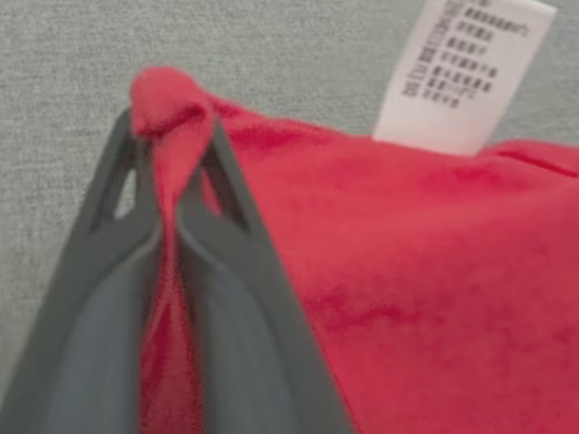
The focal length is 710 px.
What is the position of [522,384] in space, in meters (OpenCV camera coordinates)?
(0.046, 0.033, 0.159)

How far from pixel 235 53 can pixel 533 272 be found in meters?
0.10

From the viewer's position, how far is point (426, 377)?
0.15 metres

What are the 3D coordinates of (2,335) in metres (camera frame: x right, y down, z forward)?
(-0.055, 0.023, 0.135)

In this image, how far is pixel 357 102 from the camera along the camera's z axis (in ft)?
0.67

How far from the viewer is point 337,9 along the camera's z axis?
238 millimetres

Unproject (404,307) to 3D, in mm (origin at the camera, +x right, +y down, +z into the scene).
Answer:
(23, 18, 156)

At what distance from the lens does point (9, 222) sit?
15.0 centimetres

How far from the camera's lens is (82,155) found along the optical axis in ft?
0.55

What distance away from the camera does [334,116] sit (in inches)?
7.79

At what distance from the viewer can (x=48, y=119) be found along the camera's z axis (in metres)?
0.17

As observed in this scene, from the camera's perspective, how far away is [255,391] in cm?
6.8

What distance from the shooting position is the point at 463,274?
163mm
